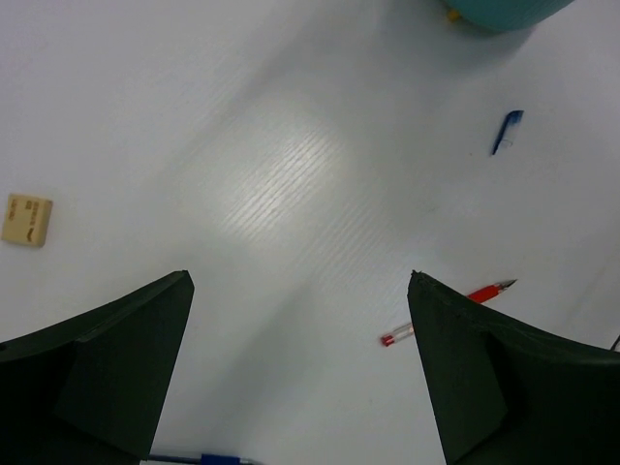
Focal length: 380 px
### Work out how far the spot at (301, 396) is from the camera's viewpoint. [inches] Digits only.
12

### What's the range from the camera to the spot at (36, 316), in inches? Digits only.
10

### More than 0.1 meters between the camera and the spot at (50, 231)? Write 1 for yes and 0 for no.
1

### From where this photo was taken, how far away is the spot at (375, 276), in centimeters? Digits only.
32

